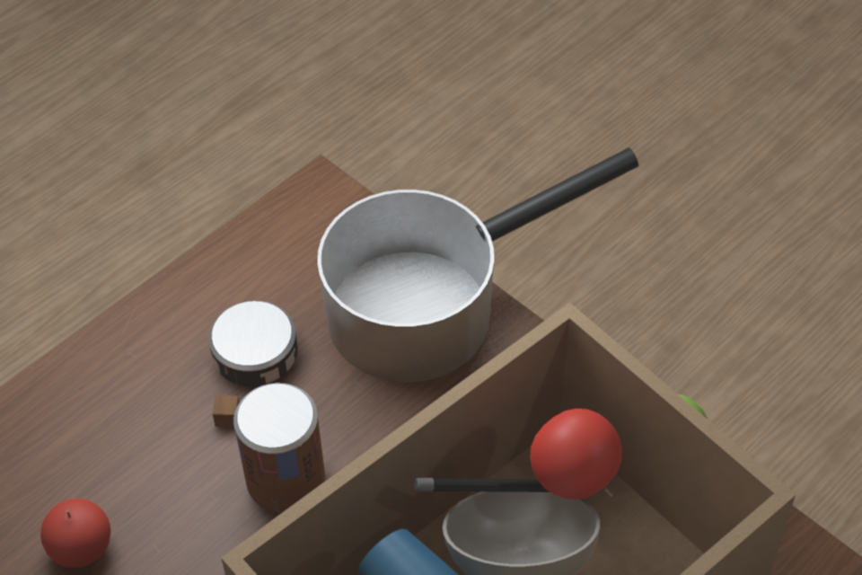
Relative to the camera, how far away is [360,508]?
52.07 inches

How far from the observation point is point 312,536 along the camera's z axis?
1295mm

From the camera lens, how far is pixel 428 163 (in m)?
2.583

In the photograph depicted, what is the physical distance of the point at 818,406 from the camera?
7.475ft

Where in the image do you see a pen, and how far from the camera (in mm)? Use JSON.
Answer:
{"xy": [479, 485], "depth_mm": 1321}

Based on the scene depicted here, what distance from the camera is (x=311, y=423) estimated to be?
138.3cm

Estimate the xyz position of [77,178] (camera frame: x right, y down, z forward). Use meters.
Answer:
(-0.578, -0.178, 2.575)

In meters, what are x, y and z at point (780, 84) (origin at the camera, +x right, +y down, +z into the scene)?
(0.596, -0.345, 2.684)

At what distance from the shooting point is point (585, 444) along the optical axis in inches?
50.58

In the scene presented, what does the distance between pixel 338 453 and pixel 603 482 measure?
30.1cm

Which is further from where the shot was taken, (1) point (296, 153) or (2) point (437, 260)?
(1) point (296, 153)

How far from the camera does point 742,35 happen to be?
276.1cm

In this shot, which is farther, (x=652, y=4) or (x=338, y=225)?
(x=652, y=4)

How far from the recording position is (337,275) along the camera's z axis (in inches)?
62.91

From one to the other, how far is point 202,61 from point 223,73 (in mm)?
48

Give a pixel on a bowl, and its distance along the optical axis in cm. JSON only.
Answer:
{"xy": [521, 534], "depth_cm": 135.7}

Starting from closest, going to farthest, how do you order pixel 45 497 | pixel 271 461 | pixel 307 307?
1. pixel 271 461
2. pixel 45 497
3. pixel 307 307

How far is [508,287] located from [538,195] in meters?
0.877

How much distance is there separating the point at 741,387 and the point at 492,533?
3.381ft
